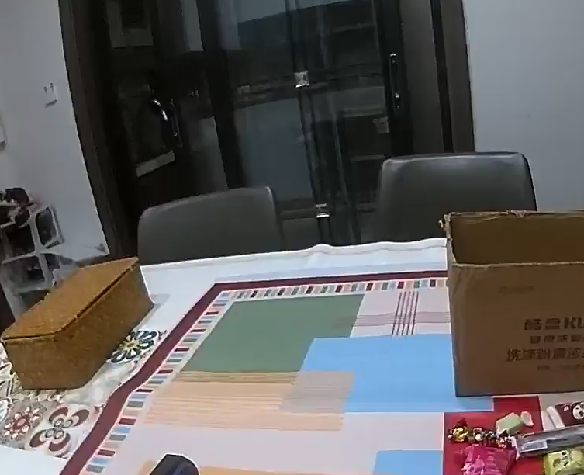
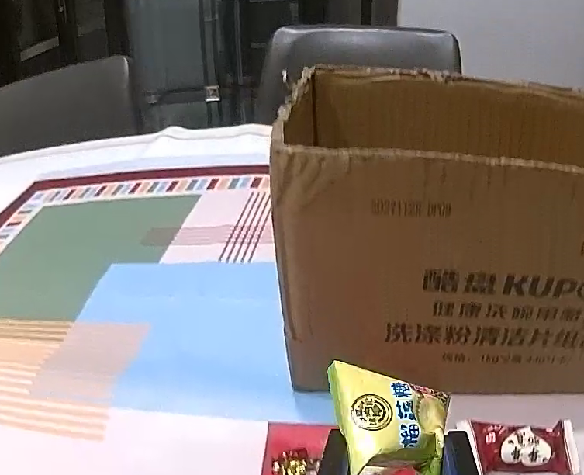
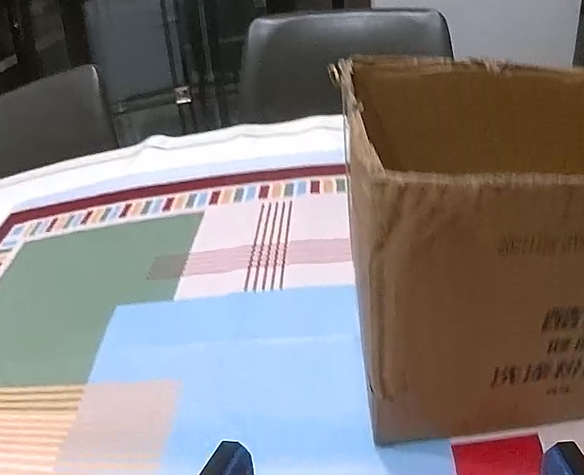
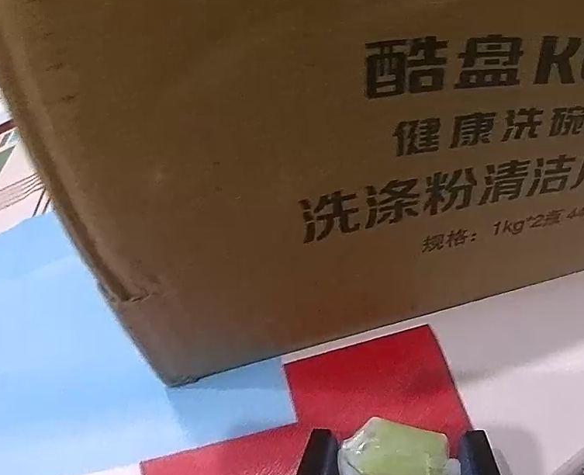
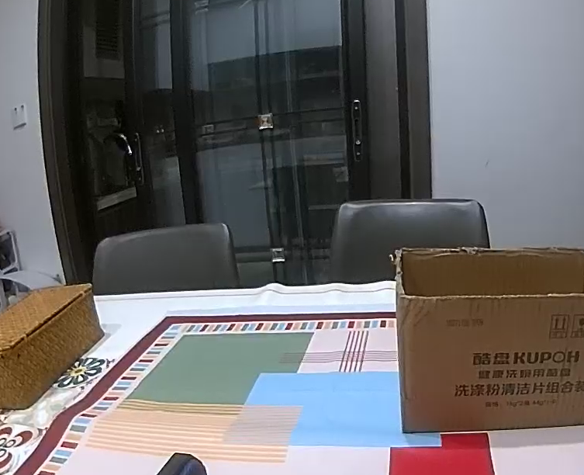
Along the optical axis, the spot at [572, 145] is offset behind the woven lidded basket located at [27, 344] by 76.8 cm.
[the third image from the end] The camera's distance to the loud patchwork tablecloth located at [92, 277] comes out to 38.7 cm.
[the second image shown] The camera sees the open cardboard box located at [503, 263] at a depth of 19.4 cm.
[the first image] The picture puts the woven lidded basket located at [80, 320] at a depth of 64.9 cm.
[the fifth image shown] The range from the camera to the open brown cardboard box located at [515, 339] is 37.8 cm.
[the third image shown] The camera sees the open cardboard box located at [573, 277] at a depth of 14.6 cm.
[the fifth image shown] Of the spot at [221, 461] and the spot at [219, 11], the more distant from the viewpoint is the spot at [219, 11].
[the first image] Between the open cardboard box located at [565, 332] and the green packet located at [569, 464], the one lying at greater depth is the open cardboard box.
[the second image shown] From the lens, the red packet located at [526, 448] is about 19.7 cm away.
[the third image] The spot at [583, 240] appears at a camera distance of 13.7 cm.
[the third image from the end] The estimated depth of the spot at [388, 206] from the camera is 13.8 cm.
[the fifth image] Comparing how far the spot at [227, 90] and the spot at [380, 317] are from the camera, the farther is the spot at [227, 90].
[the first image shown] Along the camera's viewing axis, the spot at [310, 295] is 74.3 cm out.
